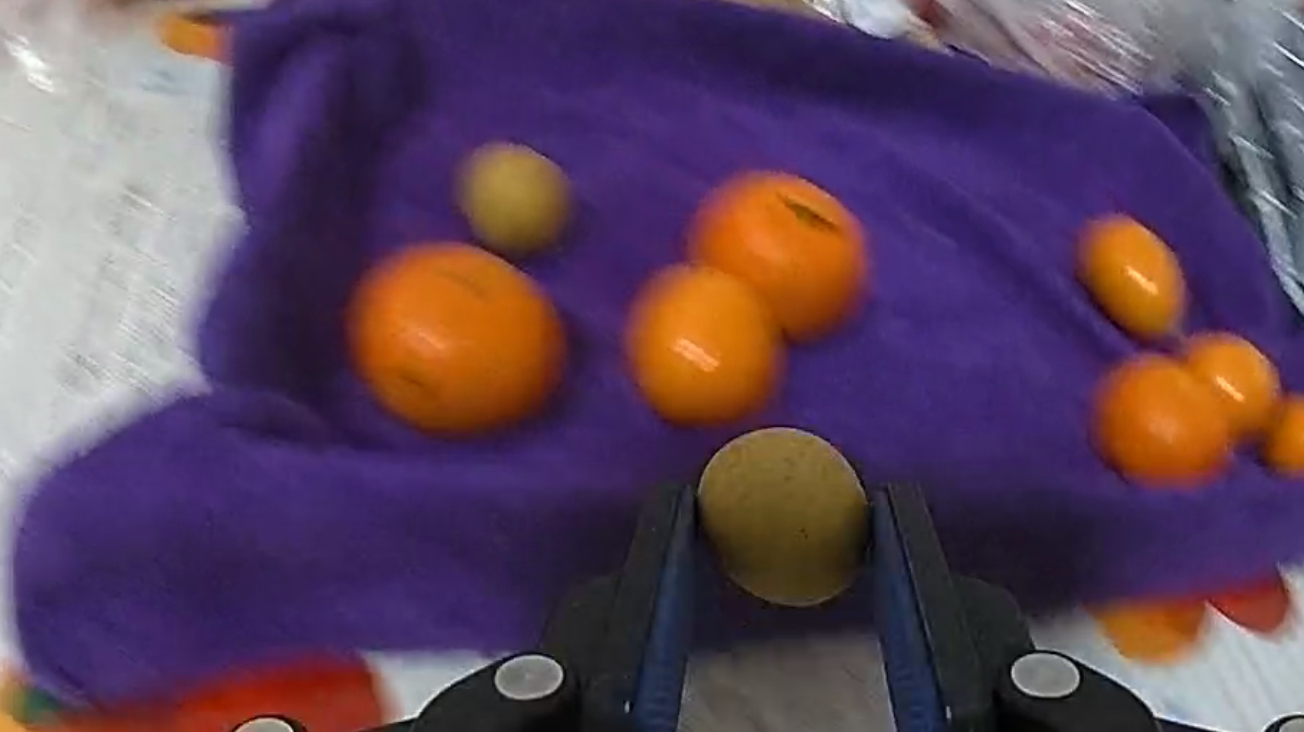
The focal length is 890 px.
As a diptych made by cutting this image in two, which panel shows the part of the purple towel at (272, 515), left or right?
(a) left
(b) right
(a)
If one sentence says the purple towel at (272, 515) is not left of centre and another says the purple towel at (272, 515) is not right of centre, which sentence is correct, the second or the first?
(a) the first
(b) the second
(b)
